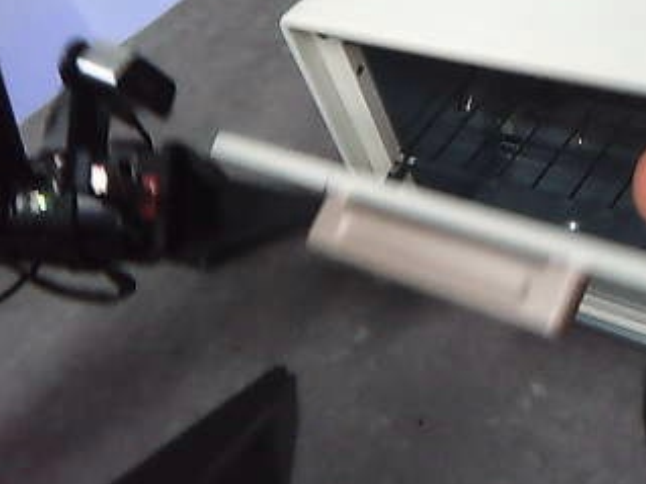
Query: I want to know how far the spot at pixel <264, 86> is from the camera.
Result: 82.3 cm
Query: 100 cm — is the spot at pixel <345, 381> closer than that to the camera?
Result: yes
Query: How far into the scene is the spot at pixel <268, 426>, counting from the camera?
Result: 10.9 cm
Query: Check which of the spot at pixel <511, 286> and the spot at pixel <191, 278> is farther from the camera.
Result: the spot at pixel <191, 278>
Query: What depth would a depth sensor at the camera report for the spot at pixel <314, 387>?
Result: 56.5 cm
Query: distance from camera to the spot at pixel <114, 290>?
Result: 69.5 cm
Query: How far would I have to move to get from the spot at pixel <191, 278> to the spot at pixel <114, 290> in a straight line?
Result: 6.0 cm
